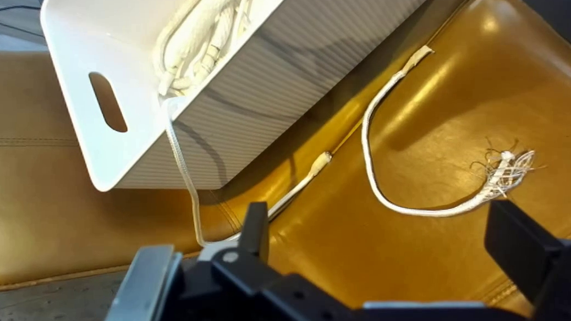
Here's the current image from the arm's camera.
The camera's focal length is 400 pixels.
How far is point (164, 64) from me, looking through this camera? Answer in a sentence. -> Point (164, 64) is at a depth of 60.3 cm.
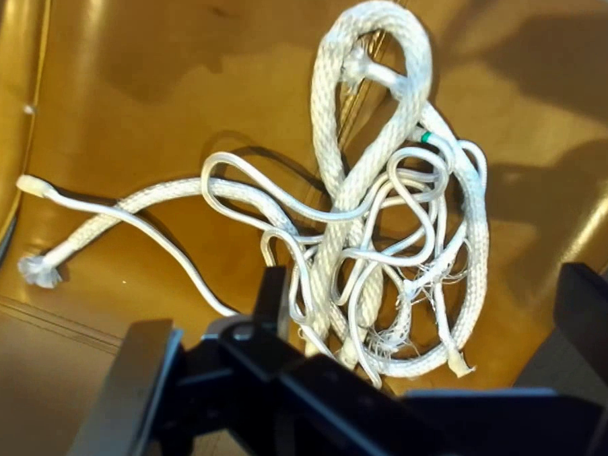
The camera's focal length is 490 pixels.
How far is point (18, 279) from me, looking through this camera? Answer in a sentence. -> Point (18, 279) is at a depth of 41.5 cm.
